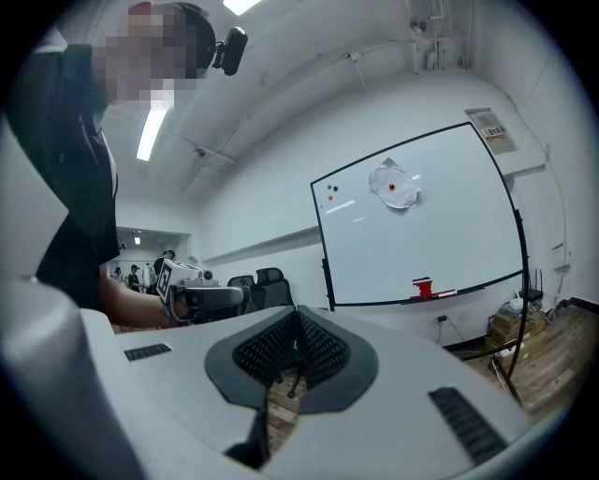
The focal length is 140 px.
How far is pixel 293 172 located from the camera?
159.6 cm

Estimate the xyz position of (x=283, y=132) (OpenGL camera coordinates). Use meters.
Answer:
(-0.217, 1.498, -1.738)

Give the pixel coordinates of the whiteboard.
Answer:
(430,244)

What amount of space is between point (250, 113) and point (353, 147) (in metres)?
1.399

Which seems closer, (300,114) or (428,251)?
(428,251)

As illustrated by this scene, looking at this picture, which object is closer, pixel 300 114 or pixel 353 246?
pixel 353 246

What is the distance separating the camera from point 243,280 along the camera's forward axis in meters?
1.515

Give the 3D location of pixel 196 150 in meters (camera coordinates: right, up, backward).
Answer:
(-1.499, 1.279, -1.607)

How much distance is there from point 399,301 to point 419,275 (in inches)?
7.20

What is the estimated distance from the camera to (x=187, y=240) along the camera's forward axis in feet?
9.642

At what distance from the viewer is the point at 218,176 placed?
2569mm

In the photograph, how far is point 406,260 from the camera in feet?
2.127

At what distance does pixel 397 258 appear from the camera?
0.680 meters

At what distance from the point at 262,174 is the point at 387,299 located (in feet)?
6.513

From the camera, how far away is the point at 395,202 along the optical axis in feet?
2.269

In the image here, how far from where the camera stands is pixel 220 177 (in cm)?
251.5

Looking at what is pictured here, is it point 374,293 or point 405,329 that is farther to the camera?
point 405,329

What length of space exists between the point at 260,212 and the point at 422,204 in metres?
1.696
